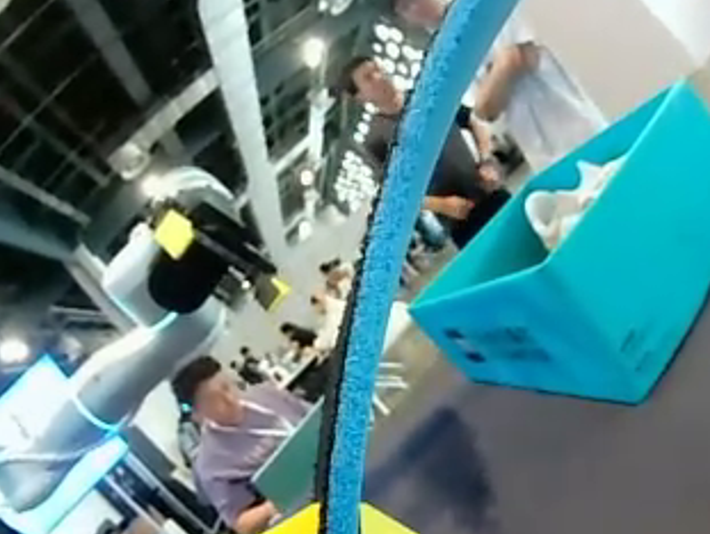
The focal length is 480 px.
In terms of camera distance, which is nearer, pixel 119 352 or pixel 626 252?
pixel 626 252

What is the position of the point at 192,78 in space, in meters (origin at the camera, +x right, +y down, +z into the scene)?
(-2.084, -2.530, 5.745)

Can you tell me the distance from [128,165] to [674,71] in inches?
265.75

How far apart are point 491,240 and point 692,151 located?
364 millimetres

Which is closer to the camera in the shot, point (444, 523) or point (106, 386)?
point (444, 523)

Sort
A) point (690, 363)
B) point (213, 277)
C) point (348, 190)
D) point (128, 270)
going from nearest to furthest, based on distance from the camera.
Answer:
1. point (690, 363)
2. point (213, 277)
3. point (128, 270)
4. point (348, 190)

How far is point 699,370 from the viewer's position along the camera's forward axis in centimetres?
28.1

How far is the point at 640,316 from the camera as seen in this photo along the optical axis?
0.319 metres

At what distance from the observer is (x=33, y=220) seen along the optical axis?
5246 mm

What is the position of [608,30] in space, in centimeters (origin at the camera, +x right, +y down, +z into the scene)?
(285.1, -278.3, 446.2)

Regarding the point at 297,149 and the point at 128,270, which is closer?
the point at 128,270

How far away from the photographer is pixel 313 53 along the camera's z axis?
6.719 m

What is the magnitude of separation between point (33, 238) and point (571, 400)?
6.401m

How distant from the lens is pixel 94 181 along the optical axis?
19.883 feet

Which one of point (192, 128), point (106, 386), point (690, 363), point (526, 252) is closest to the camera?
point (690, 363)

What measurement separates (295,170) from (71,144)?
3.666 meters

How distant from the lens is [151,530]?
3509 millimetres

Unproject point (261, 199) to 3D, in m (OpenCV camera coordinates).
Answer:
(-1.517, -1.121, 7.733)

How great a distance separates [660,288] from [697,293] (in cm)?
4.9

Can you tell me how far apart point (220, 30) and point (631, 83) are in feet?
15.892

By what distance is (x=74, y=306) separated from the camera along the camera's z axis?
6.357 m

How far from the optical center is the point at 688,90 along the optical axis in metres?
0.370

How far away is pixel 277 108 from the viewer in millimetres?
7168
